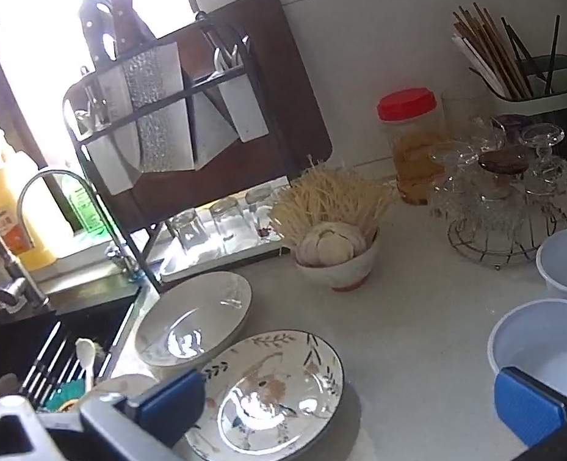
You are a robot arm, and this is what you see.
Say which is more distant from the camera: the point at (x=232, y=251) or the point at (x=433, y=356). Answer in a sentence.
Between the point at (x=232, y=251) and the point at (x=433, y=356), the object deeper in the scene is the point at (x=232, y=251).
I'd like the distance from the camera to the point at (x=472, y=164). Give it in centimetres. Answer in a sentence.
The depth of the point at (x=472, y=164) is 49.5 centimetres.
Guess how far the point at (x=342, y=109) is from the lens. Give it in centimetres. Answer in a sentence.
Measured from the camera, the point at (x=342, y=109) is 74.4 centimetres away.
